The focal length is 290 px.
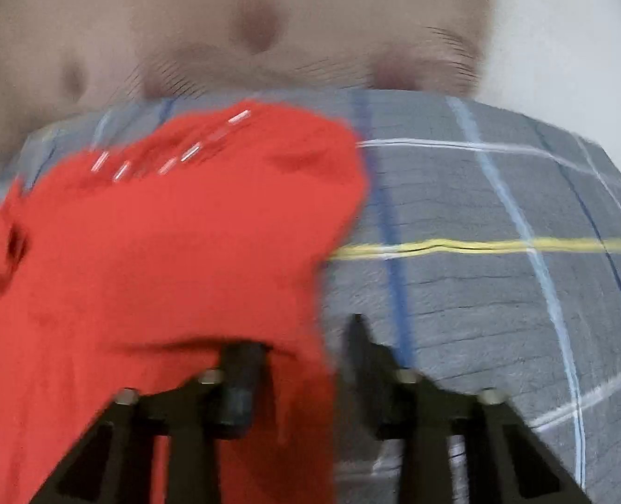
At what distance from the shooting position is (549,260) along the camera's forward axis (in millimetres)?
147

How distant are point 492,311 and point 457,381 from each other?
0.150 ft

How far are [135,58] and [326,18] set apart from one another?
22.3 cm

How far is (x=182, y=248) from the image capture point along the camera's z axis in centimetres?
14.8

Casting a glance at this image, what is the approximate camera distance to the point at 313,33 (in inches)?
8.51

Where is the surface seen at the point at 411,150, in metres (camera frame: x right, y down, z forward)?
(0.081, -0.081, 0.209)

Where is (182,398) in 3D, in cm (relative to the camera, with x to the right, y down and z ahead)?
(-3.8, 4.3, 7.1)

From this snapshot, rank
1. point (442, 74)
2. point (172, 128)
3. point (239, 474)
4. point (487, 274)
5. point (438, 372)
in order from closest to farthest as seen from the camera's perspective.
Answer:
point (239, 474) < point (438, 372) < point (487, 274) < point (172, 128) < point (442, 74)

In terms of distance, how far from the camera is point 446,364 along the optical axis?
11.9 centimetres

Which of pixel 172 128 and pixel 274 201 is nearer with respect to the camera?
pixel 274 201

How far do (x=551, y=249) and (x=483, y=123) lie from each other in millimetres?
146

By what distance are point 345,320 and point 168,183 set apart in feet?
0.502

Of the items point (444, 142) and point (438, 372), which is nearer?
point (438, 372)

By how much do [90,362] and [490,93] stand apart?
0.427m

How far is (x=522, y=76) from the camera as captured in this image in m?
0.215

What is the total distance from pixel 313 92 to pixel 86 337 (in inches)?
10.95

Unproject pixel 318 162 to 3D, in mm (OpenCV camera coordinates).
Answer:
(5, -59, 184)

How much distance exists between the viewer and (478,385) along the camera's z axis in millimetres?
110

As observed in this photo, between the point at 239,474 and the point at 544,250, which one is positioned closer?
the point at 239,474

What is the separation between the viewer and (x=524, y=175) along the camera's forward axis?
0.192m

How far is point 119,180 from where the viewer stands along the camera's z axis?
0.192m

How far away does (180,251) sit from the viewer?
0.484ft

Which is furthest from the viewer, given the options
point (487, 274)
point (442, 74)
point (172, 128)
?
point (442, 74)
